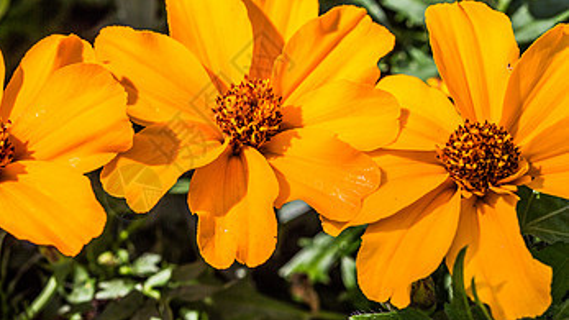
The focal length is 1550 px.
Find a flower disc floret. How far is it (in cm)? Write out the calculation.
Pixel: (481, 156)
Edges: (436, 153), (520, 161)
Apparent size = √((520 - 436)² + (161 - 153)²) = 84 px
Actual size ≈ 1.3 cm
Depth = focal length × actual size / apparent size = 1550 × 1.3 / 84 = 24.0 cm
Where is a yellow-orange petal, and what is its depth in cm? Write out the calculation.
Pixel: (500, 261)
Edges: (474, 205), (527, 317)
Apparent size = √((527 - 474)² + (317 - 205)²) = 124 px
Actual size ≈ 1.8 cm
Depth = focal length × actual size / apparent size = 1550 × 1.8 / 124 = 22.5 cm
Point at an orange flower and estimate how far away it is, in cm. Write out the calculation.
Pixel: (250, 109)
Edges: (105, 168), (391, 96)
Apparent size = √((391 - 105)² + (168 - 96)²) = 295 px
Actual size ≈ 4.7 cm
Depth = focal length × actual size / apparent size = 1550 × 4.7 / 295 = 24.7 cm
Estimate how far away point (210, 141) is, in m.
0.245
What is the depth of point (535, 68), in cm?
24.2
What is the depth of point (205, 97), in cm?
24.9
